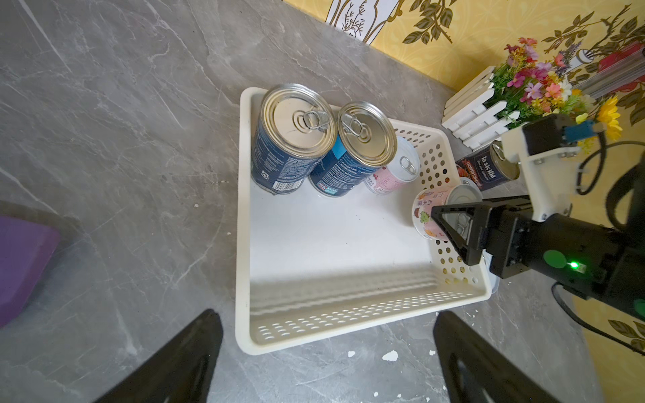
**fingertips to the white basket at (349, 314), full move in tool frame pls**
3.0 centimetres to the right / 14.7 centimetres down / 11.4 centimetres forward.

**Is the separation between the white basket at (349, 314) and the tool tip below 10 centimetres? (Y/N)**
N.

